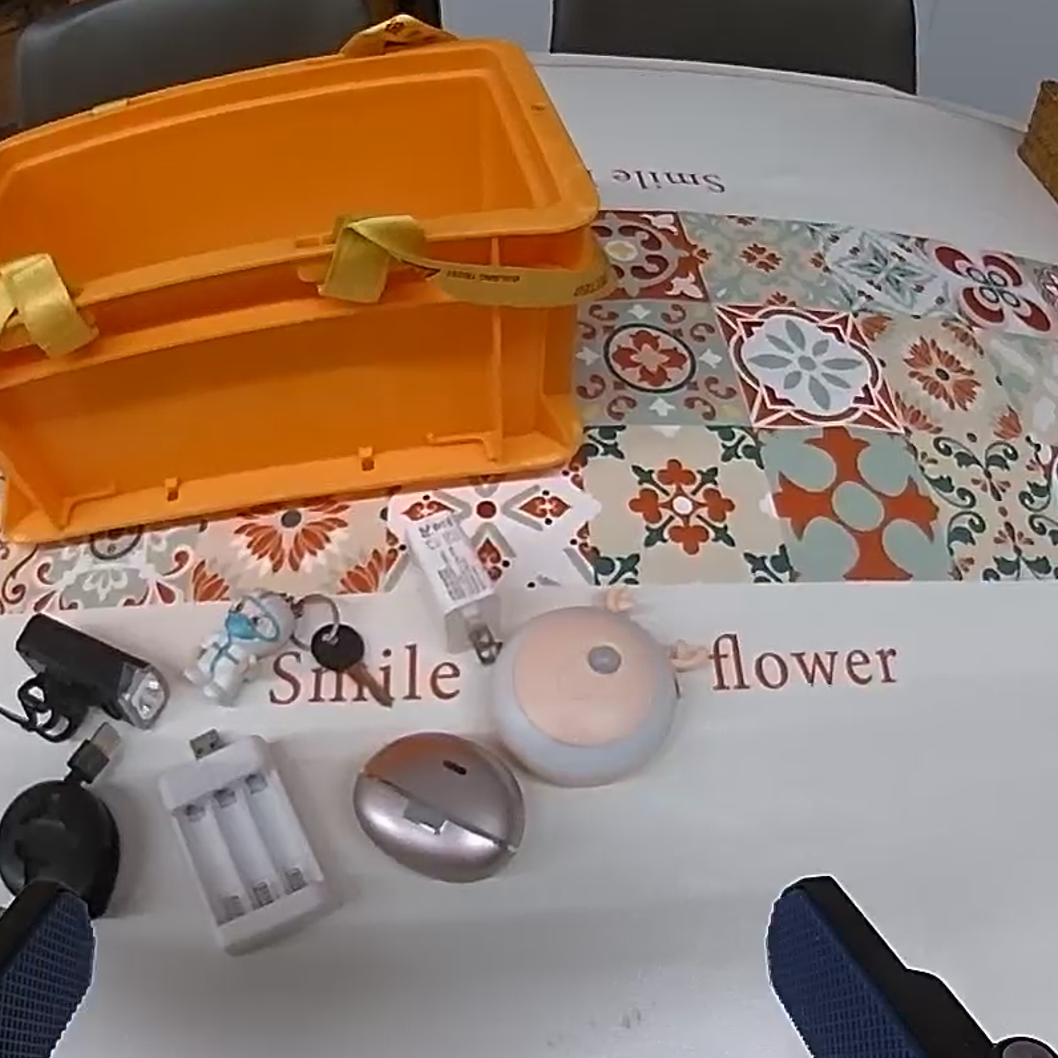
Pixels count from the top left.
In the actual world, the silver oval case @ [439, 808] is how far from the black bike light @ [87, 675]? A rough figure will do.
That's roughly 156 mm.
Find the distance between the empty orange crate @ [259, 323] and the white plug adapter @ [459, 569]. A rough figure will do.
Around 121 mm.
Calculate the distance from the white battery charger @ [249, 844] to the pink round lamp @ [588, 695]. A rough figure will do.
approx 141 mm
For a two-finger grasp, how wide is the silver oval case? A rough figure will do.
Roughly 63 mm.
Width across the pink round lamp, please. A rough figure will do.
The pink round lamp: about 70 mm.
